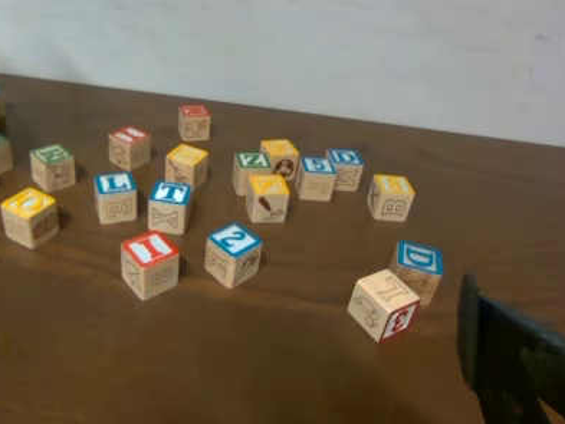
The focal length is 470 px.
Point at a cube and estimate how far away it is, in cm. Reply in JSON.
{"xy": [383, 308], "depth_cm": 29.3}
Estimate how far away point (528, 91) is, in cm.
57.1
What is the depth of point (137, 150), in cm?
45.3
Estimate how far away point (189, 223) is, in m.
0.40
